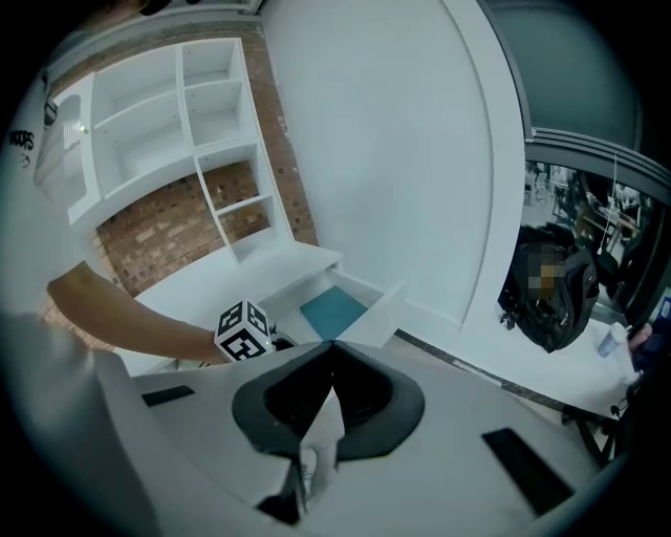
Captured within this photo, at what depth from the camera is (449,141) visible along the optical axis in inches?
13.97

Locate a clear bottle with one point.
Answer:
(612, 342)

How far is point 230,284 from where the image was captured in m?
0.530

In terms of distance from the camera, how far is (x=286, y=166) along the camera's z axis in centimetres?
94.3

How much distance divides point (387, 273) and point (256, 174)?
884 mm

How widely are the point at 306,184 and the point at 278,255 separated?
623 mm

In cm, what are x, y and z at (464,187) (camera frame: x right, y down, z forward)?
(42.1, -25.5, 39.6)

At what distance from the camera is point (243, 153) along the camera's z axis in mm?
607

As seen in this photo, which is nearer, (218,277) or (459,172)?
(459,172)

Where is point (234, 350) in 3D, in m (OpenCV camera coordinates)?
(-0.143, 0.121, 0.188)

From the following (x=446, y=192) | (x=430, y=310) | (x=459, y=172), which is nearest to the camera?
(x=459, y=172)

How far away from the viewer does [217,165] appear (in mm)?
603

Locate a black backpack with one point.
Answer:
(550,290)

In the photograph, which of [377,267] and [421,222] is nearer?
[421,222]

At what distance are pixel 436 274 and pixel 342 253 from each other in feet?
2.035

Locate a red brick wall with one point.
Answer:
[168, 226]

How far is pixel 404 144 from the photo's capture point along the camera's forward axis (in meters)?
0.465

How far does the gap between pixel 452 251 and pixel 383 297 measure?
40.5 cm

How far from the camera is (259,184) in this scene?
74.0 cm

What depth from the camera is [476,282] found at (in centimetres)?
49.6
